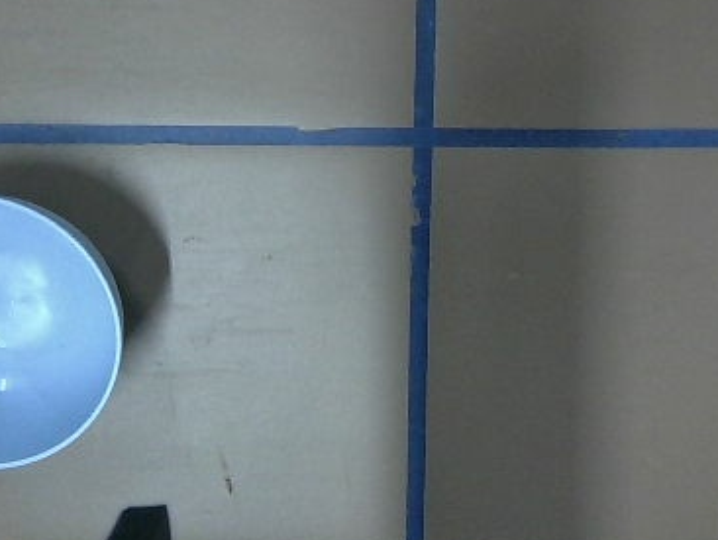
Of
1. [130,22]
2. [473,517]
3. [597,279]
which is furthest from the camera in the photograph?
[473,517]

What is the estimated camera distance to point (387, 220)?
1.563 feet

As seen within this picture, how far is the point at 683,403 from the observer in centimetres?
50.3

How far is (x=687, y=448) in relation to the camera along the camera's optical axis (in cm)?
51.0

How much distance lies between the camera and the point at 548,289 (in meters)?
0.486

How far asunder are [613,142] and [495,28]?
0.279 ft

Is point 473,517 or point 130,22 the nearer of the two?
point 130,22

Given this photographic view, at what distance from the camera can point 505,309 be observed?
1.605ft

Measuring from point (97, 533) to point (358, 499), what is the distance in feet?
0.487

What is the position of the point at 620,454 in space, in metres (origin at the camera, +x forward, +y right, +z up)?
(0.511, 0.145, -0.101)

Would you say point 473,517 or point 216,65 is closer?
point 216,65

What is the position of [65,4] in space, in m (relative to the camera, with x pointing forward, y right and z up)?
(0.448, -0.147, 0.132)

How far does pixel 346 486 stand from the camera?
51.7 centimetres

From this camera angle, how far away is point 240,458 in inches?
20.23

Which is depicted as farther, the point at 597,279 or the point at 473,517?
the point at 473,517

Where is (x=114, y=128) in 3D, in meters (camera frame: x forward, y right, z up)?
(0.465, -0.126, 0.073)

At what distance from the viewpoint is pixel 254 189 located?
1.551ft

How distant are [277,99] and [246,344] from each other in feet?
0.438

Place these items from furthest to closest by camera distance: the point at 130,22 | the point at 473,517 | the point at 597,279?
the point at 473,517 > the point at 597,279 > the point at 130,22

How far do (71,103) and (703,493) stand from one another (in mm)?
402

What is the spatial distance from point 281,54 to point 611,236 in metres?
0.196

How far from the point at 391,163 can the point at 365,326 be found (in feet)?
0.293

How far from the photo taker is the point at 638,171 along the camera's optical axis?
46.9cm
